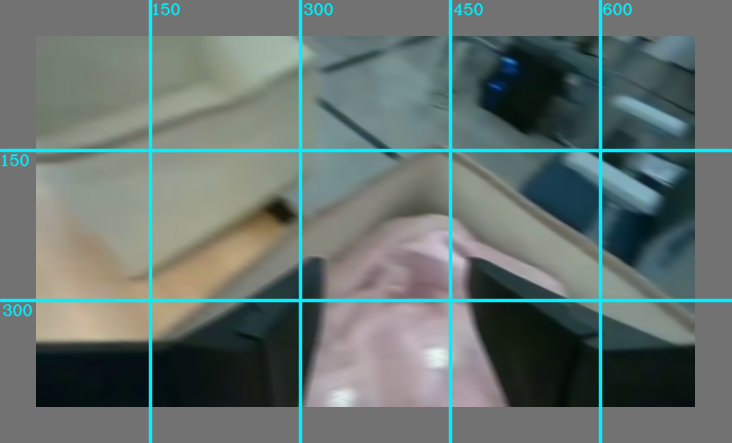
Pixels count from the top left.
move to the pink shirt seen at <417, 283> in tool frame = Right by 0.032 m, then down by 0.089 m, then forward by 0.144 m
